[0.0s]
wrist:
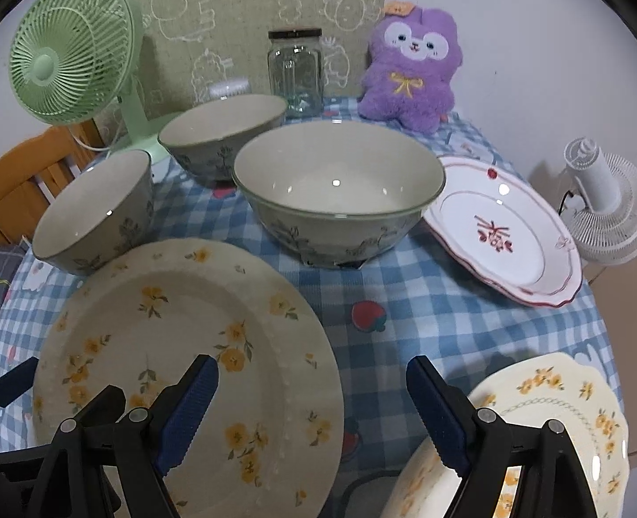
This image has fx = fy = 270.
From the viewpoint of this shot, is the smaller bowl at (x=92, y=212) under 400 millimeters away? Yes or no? Yes.
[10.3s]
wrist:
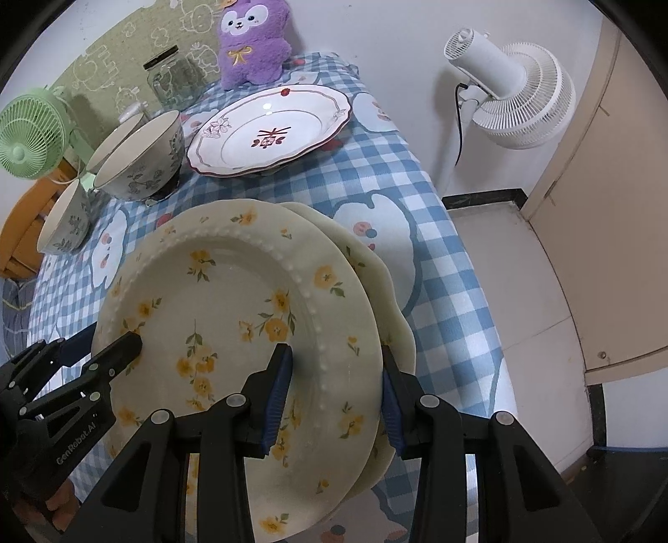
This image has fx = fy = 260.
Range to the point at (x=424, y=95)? The depth is 502 millimeters.
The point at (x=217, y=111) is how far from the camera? About 310 millimeters.
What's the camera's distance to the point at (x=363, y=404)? Its depth is about 90 millimeters.
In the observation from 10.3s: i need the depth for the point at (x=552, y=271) It's 855 millimeters away.
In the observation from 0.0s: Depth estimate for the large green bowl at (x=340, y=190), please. Close to 197 millimeters.
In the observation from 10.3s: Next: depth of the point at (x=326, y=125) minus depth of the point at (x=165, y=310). 82 millimeters farther.
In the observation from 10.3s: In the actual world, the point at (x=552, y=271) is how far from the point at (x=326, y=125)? My estimate is 1202 millimeters.
